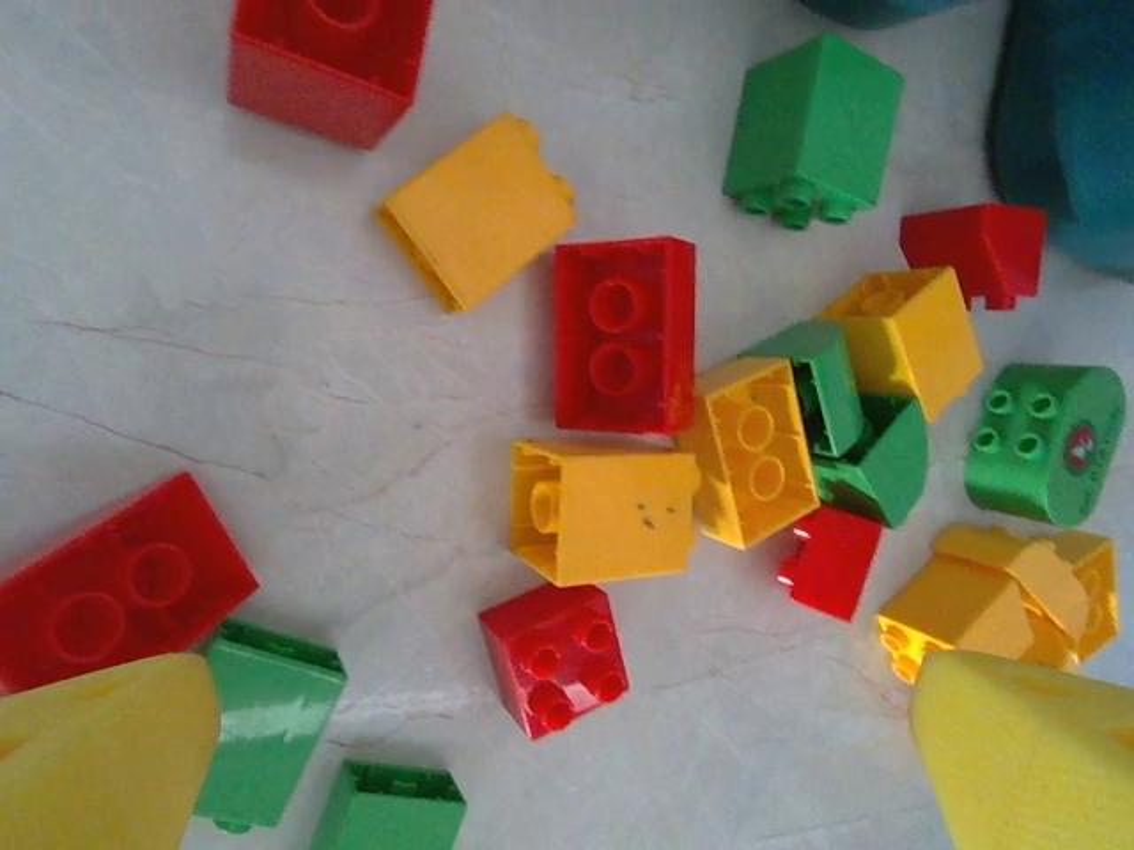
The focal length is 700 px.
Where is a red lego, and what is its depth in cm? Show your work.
Location: (624, 293)
Edge pixels: (624, 241), (624, 431)
Size in pixels = 431 - 241 = 190 px
True size ≈ 4.7 cm
Distance = focal length · true size / size in pixels = 700 · 4.7 / 190 = 17.3 cm
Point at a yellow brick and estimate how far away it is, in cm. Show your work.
Location: (486, 208)
Edge pixels: (444, 157), (523, 264)
Size in pixels = √((523 - 444)² + (264 - 157)²) = 133 px
True size ≈ 3.0 cm
Distance = focal length · true size / size in pixels = 700 · 3.0 / 133 = 15.8 cm
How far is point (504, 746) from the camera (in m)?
0.200
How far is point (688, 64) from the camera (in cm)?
20.0
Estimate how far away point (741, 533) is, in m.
0.199
